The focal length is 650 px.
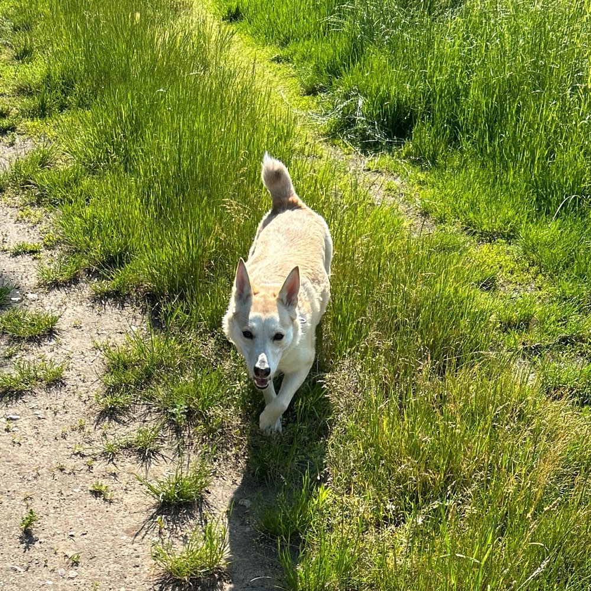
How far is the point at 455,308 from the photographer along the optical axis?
14.2 feet

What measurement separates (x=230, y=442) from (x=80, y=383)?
41.1 inches

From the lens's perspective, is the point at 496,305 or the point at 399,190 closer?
the point at 496,305

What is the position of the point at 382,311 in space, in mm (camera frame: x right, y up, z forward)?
(575, -104, 4285)

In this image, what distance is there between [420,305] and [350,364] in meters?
0.67

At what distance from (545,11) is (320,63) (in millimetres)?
2551

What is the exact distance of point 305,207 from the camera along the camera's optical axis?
16.0ft

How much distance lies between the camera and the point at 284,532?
3.16 metres

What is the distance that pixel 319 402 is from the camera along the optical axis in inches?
155

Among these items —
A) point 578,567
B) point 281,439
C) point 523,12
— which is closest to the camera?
point 578,567

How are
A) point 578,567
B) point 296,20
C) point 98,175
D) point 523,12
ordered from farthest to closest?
point 296,20 > point 523,12 > point 98,175 > point 578,567

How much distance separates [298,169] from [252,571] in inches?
139

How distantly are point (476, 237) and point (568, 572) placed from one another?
3205 mm

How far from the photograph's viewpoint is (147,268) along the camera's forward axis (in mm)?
4629

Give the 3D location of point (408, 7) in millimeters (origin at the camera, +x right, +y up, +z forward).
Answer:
(1349, 3445, 7738)

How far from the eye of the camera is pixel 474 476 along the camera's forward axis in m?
3.29

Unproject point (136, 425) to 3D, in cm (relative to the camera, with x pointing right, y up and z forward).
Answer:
(-93, -76, 377)

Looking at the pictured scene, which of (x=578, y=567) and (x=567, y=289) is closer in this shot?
(x=578, y=567)

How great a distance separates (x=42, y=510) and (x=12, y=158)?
3.90m

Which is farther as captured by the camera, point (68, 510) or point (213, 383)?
point (213, 383)

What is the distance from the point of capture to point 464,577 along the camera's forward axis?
2.74 meters

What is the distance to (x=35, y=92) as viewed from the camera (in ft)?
22.9

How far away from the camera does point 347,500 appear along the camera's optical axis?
3.35 m
